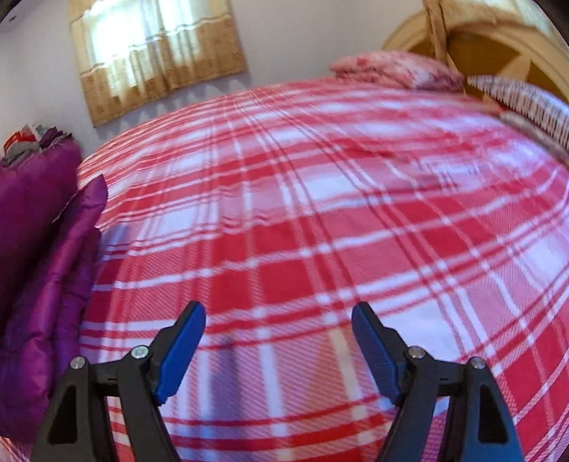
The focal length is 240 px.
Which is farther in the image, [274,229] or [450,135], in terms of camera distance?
[450,135]

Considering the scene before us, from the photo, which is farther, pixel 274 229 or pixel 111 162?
pixel 111 162

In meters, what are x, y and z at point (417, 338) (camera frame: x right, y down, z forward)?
(0.074, 0.058, 0.106)

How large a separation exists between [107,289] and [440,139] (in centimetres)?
48.7

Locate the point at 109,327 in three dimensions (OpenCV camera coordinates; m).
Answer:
(-0.135, 0.074, 0.135)

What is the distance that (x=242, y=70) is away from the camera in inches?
66.06

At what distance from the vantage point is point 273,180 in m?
0.26

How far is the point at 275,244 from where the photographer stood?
0.18 metres

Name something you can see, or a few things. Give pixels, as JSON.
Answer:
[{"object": "magenta puffer jacket", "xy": [32, 269]}]

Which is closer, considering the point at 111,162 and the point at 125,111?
the point at 111,162

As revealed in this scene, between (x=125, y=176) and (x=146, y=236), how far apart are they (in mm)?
271

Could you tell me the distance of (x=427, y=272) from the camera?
0.451ft

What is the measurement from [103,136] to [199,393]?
100.84 inches

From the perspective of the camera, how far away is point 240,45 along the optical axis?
1.55 metres

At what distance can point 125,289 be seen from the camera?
6.48 inches

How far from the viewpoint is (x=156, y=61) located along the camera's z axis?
4.595ft

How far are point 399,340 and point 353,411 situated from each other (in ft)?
0.15

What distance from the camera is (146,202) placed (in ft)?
0.92
